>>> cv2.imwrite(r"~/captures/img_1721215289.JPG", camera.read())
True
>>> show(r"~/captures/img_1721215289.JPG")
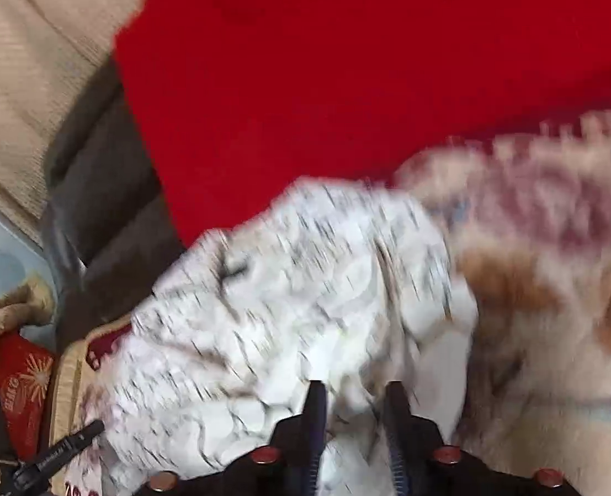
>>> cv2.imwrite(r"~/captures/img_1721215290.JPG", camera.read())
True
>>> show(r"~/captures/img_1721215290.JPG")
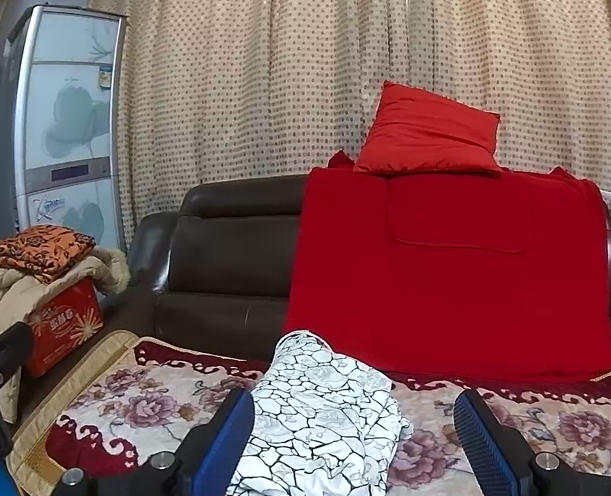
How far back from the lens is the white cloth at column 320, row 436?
Depth: 390 mm.
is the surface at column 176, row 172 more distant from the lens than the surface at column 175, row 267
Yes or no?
Yes
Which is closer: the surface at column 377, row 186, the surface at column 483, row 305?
The surface at column 483, row 305.
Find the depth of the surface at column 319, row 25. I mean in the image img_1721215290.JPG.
It's roughly 989 mm from the lens.
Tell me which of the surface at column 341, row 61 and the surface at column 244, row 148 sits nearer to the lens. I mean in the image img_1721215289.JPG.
The surface at column 341, row 61 is closer to the camera.
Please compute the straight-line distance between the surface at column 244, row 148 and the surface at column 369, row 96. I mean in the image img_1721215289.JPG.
About 163 mm.
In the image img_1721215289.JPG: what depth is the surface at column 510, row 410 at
Close to 163 mm.
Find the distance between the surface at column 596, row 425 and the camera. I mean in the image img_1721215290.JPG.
Depth: 393 mm.
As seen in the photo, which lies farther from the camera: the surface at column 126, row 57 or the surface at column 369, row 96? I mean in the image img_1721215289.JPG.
I'd go with the surface at column 126, row 57.
